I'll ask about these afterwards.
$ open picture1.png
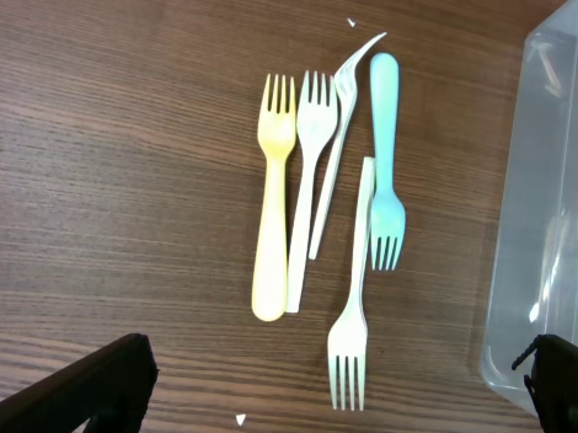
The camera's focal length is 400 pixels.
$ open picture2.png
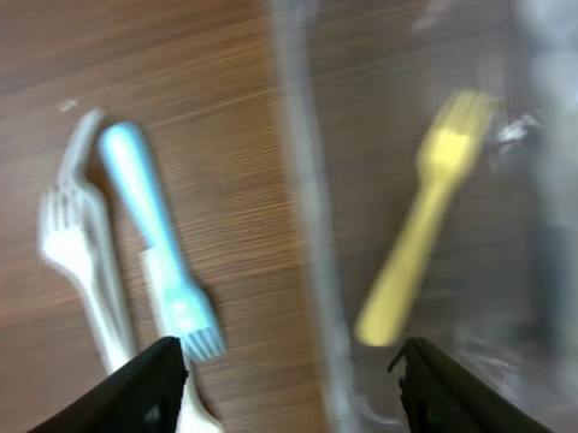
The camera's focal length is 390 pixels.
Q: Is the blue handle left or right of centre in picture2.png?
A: left
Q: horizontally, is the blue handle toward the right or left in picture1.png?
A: right
